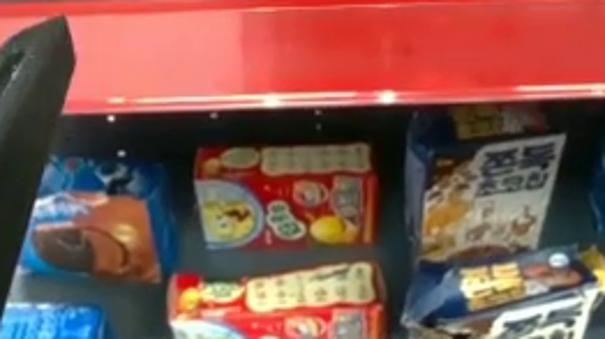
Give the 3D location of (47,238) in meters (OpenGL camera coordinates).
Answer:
(-0.194, -0.051, -0.589)

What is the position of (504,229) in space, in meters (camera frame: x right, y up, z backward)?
(0.150, -0.043, -0.578)

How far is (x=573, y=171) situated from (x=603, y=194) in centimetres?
4.5

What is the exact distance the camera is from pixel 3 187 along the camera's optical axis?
10.0cm

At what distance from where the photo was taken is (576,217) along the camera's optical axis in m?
0.63

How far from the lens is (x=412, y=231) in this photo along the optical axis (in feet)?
1.95

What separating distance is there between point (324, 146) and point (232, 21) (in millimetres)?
339

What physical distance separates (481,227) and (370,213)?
85 millimetres

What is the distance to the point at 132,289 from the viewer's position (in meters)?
0.60

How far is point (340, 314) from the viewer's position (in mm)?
514

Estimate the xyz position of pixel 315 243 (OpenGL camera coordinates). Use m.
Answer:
(0.010, -0.057, -0.622)

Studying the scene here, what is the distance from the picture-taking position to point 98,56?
0.829 ft

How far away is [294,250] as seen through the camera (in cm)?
62.3

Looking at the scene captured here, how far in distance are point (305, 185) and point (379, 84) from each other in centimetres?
33.5

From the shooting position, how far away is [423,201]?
0.55 m

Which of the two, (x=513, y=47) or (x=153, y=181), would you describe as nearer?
(x=513, y=47)

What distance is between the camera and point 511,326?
442mm

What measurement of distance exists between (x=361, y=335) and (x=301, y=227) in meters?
0.11

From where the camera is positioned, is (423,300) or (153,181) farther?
(153,181)

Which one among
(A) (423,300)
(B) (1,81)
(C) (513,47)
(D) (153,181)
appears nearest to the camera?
(B) (1,81)

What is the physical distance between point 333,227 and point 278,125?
92mm

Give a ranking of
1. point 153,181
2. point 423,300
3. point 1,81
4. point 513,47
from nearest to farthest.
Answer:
point 1,81, point 513,47, point 423,300, point 153,181

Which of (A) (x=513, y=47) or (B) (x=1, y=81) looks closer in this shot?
(B) (x=1, y=81)
